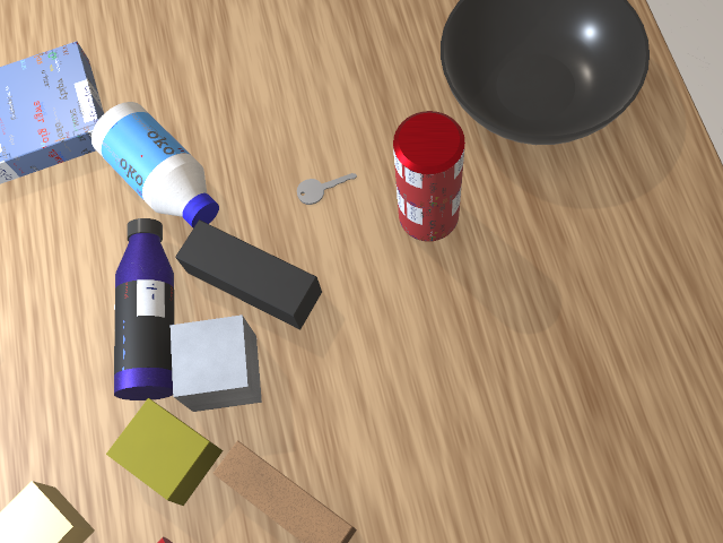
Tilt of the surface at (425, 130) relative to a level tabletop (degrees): 0
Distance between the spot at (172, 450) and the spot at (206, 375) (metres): 0.062
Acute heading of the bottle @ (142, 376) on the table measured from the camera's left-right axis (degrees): 85
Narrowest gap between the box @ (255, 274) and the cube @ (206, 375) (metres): 0.021
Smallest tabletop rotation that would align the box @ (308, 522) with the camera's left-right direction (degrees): 36
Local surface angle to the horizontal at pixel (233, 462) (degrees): 0
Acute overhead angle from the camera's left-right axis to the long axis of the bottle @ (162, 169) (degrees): 46
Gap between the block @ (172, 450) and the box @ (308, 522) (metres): 0.014
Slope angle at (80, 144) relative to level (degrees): 90
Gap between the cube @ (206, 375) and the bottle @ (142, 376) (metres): 0.007
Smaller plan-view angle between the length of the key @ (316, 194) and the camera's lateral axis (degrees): 11
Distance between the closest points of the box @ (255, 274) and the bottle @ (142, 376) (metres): 0.007
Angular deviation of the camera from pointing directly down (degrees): 21
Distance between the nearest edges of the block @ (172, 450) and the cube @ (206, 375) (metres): 0.011
